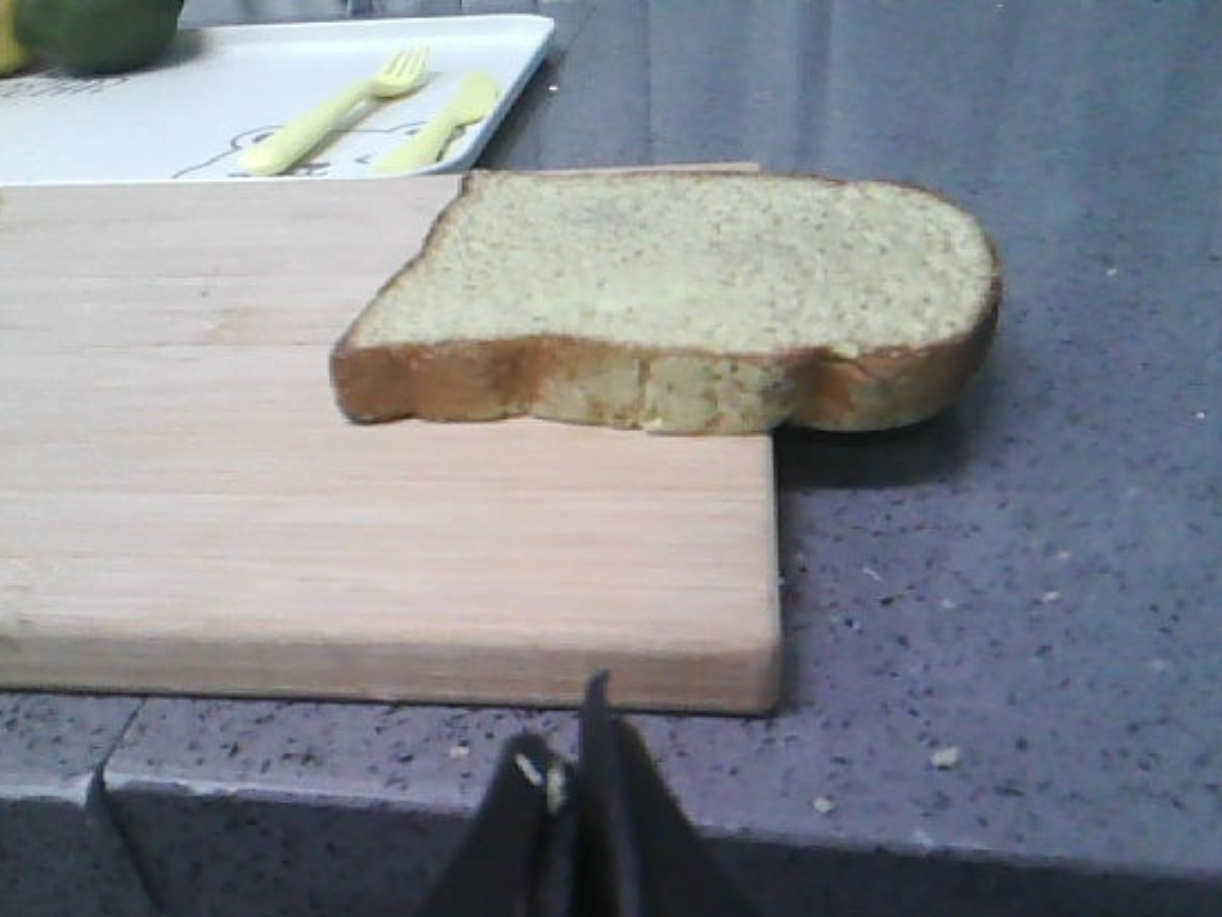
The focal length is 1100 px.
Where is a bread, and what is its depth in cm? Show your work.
Position in the image: (682, 292)
Opposite edges: (371, 300), (998, 300)
Size in the image = 998 - 371 = 627 px
Actual size ≈ 14.3 cm
Distance from the camera = focal length · actual size / size in the image = 1100 · 14.3 / 627 = 25.1 cm
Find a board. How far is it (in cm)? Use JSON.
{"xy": [290, 494], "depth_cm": 22.9}
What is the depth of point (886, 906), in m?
0.172
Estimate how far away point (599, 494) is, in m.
0.221
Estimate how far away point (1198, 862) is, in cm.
16.1
